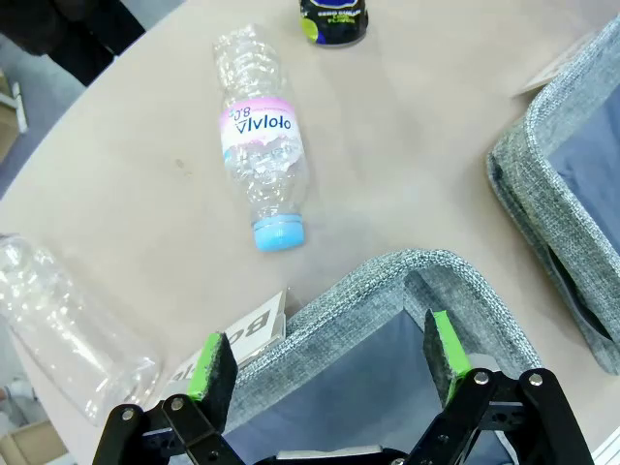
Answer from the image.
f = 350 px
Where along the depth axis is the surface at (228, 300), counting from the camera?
Around 25.7 cm.
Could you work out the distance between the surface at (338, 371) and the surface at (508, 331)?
Around 12.5 cm.
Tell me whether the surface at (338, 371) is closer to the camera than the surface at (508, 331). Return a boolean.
False
